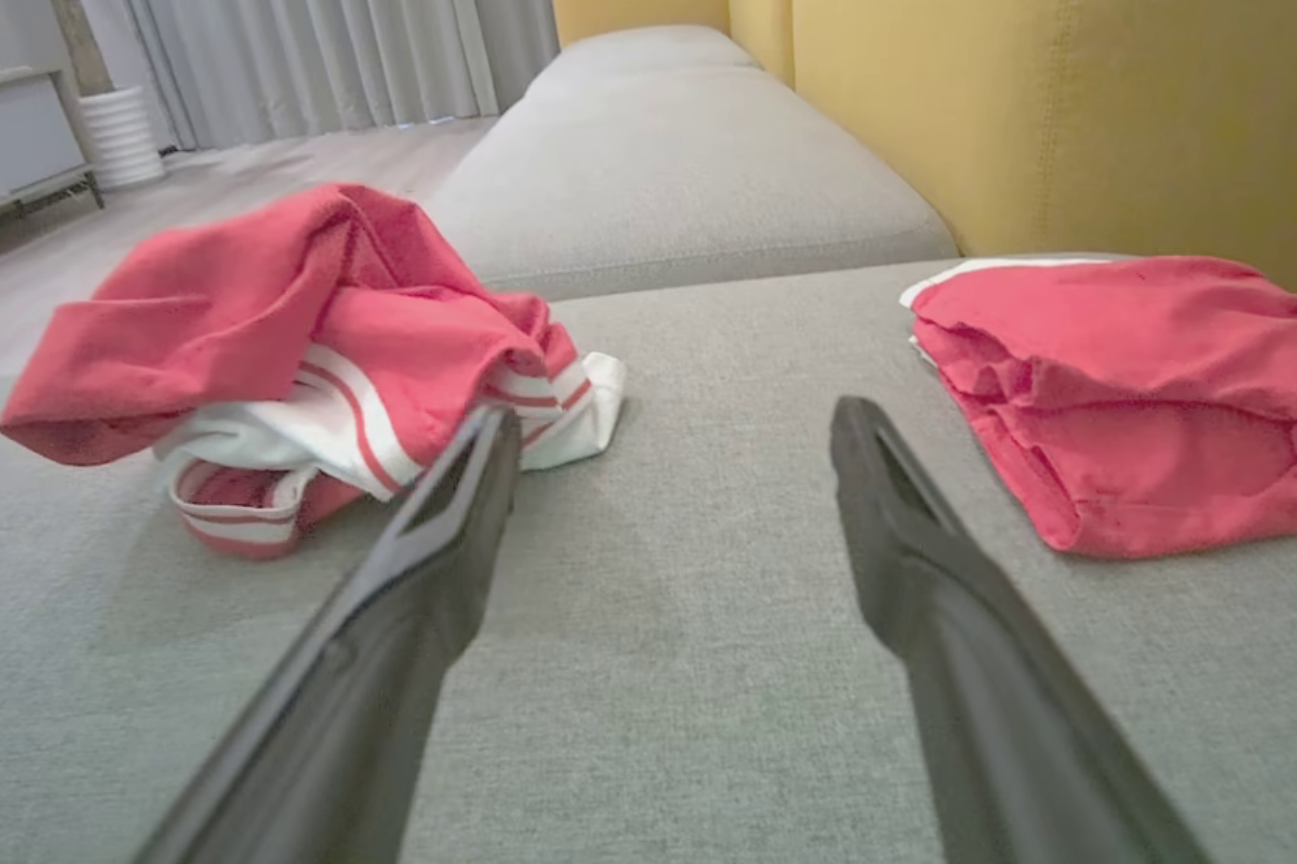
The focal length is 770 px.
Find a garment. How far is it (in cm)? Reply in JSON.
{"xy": [286, 347], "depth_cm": 27.4}
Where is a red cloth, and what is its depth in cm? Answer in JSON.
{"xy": [1194, 417], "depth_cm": 26.4}
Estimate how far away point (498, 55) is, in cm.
361.1
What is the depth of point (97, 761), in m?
0.21
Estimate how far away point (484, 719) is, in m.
0.22
